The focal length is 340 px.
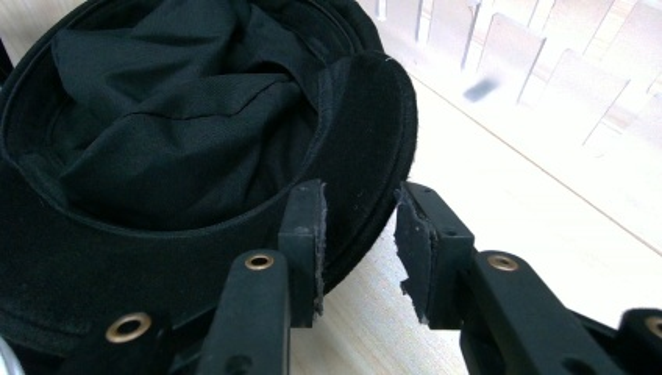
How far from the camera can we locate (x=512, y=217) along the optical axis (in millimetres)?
180

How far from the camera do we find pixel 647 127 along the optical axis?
0.142 meters

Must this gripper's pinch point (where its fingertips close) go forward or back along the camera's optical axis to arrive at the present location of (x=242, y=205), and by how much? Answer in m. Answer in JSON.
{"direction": "forward", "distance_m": 0.066}

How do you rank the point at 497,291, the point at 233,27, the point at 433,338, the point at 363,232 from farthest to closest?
1. the point at 233,27
2. the point at 433,338
3. the point at 363,232
4. the point at 497,291

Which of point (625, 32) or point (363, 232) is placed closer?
point (363, 232)

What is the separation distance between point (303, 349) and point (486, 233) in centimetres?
10.8

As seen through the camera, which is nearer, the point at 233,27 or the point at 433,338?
the point at 433,338

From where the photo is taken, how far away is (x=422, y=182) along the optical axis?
0.194 metres

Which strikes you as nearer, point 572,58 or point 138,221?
point 572,58

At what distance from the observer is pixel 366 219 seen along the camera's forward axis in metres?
0.112

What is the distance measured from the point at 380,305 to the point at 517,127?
128 millimetres

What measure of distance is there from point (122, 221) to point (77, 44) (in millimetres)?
121

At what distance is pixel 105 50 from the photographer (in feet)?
0.682

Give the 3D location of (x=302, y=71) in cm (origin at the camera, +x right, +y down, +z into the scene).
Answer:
(-1.7, -7.4, 21.2)

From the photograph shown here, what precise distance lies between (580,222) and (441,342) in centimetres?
10.1

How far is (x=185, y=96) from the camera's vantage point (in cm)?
19.5

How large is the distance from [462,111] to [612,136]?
3.31 inches

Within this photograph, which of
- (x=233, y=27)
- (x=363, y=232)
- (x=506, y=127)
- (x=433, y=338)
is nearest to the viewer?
(x=363, y=232)

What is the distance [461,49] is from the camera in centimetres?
19.6

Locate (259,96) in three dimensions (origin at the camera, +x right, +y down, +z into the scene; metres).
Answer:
(-0.041, -0.055, 0.201)

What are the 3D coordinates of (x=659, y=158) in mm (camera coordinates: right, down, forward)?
(141, -13, 144)

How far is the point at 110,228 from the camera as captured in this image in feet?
0.555

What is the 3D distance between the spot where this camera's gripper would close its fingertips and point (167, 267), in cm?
8.5

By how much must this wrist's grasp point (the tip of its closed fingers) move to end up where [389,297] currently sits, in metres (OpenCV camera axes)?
(0.019, 0.043, 0.047)

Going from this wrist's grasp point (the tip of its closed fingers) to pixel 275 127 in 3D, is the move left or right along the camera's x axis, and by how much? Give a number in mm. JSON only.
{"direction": "left", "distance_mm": 41}

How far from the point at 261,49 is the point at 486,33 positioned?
0.135m

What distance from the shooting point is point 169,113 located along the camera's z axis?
7.49 inches
